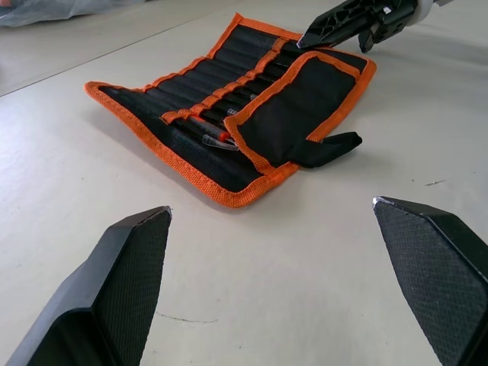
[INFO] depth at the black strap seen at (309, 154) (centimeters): 20
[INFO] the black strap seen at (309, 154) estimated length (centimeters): 5
